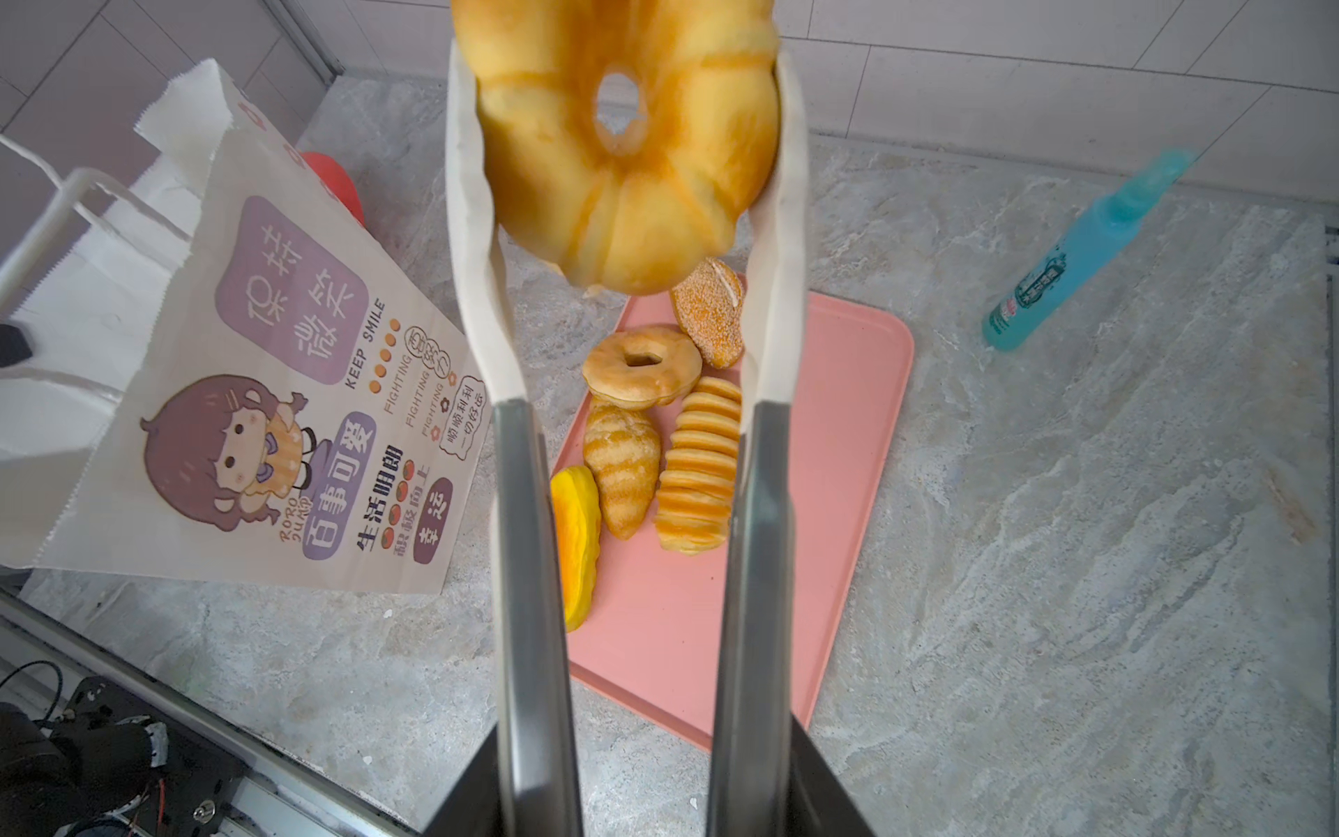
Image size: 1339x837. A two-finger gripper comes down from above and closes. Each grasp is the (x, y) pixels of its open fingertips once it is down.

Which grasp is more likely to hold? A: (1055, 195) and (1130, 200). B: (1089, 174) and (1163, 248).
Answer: B

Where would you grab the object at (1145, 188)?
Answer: [[1073, 185], [1186, 232]]

